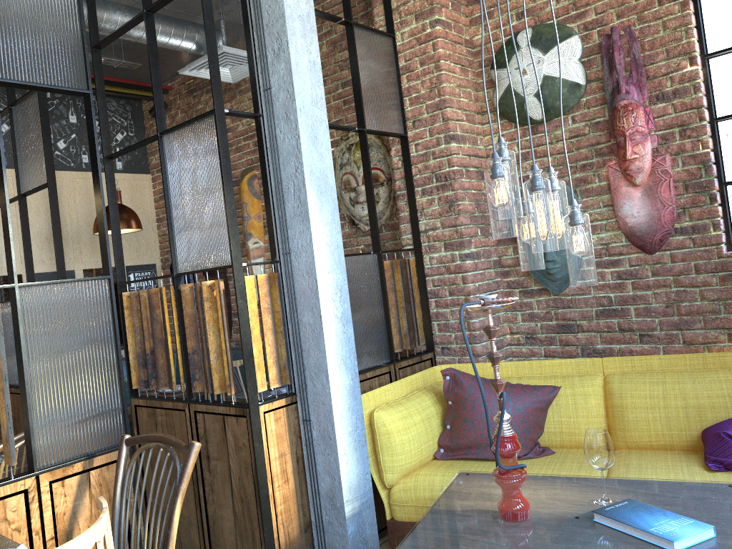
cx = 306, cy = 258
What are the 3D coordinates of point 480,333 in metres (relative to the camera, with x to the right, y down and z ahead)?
(0.96, 0.41, 3.46)

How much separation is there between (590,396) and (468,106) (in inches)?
67.6

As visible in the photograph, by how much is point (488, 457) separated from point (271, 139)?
1.76 metres

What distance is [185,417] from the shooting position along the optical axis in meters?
2.94

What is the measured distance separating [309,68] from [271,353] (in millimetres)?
1261

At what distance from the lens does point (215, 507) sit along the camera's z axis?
2.83 metres

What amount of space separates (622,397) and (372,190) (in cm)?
157

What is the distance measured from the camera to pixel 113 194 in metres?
3.33

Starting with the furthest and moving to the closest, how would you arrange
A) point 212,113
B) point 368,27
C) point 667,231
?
point 368,27 → point 667,231 → point 212,113

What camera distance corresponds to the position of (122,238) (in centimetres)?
590

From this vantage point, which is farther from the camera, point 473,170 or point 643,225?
point 473,170

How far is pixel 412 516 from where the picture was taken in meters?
2.80

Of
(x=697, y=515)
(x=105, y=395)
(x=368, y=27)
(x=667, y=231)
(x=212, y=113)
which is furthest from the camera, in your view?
(x=368, y=27)

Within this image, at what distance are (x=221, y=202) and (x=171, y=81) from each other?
3.57m

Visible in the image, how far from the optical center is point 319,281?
268cm

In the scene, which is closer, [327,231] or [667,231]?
[327,231]

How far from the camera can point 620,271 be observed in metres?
3.26

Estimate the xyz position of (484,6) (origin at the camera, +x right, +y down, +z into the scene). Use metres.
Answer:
(0.58, -0.82, 2.05)

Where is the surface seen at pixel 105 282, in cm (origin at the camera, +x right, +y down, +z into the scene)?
(-71, 9, 223)

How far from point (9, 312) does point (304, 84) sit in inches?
112

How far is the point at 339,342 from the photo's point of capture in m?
2.73

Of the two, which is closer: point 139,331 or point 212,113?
point 212,113

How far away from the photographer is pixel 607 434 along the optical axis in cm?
199
